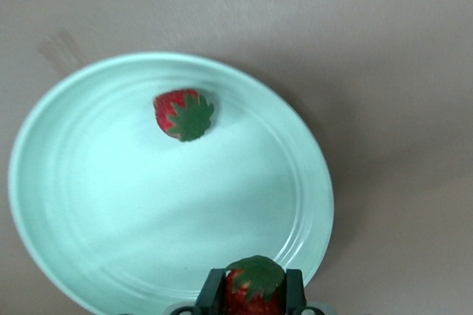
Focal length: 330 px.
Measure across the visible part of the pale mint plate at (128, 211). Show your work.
Real size ≈ 19.1 cm
Edge pixels: (15, 220), (316, 143)
Size in the image = √((316 − 15)² + (220 − 143)²) = 311 px
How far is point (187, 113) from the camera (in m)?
0.184
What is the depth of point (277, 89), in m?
0.208
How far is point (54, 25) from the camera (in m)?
0.192
